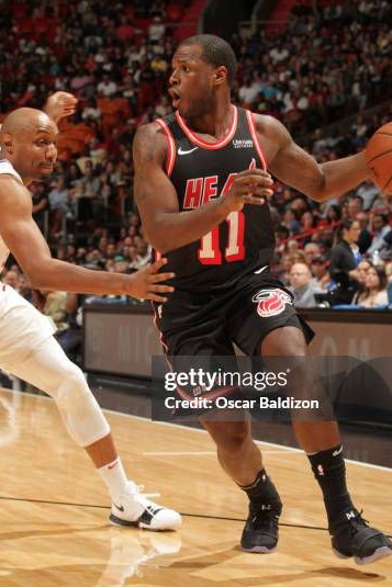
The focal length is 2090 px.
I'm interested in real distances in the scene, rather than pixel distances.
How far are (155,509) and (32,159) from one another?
1.82 meters

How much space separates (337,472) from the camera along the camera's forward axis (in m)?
7.95

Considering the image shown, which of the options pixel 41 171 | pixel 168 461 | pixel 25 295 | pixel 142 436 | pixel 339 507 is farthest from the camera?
pixel 25 295

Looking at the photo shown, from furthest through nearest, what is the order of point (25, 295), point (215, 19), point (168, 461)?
point (215, 19), point (25, 295), point (168, 461)

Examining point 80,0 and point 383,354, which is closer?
point 383,354

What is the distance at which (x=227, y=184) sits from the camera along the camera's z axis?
8.41 meters

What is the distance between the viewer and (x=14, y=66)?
50.9m

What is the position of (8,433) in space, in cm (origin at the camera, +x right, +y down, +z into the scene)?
(-146, 109, 1631)

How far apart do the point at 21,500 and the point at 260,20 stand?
43.6m

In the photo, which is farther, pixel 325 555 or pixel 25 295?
pixel 25 295

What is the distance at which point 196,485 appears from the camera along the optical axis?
40.1ft

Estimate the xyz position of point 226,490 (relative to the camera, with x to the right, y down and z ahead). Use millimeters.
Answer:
(174, 1117, 11845)

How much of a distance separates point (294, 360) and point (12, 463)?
579cm

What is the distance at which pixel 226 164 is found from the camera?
847 cm

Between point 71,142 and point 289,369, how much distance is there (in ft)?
123

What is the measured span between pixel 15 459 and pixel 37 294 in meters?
15.1

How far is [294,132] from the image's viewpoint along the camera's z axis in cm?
3897

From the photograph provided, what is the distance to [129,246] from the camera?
30749mm

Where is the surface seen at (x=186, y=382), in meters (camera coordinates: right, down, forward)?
(-0.04, 0.36, 8.38)

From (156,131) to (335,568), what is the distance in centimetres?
190

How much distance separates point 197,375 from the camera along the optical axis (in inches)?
329

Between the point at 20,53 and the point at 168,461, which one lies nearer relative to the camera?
the point at 168,461

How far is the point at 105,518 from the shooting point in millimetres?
10464
